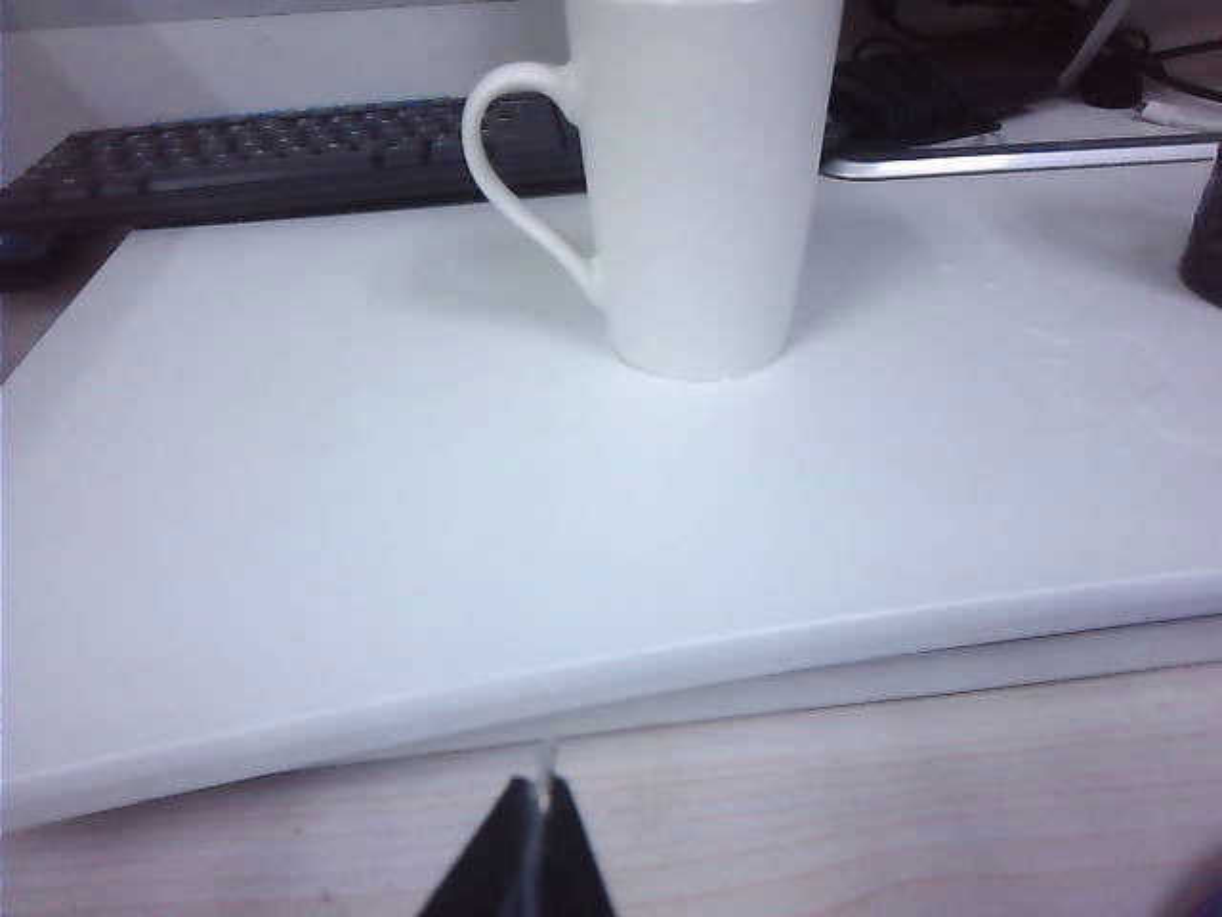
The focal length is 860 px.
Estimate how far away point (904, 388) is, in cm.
30.3
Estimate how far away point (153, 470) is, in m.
0.279
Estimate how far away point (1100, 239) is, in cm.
39.4
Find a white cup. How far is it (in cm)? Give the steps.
Position in the image: (684, 182)
Edges: (462, 145), (813, 197)
Size in the image = √((813 − 462)² + (197 − 145)²) = 355 px
Real size ≈ 11.7 cm
Distance from the camera = focal length × real size ÷ size in the image = 860 × 11.7 ÷ 355 = 28.3 cm
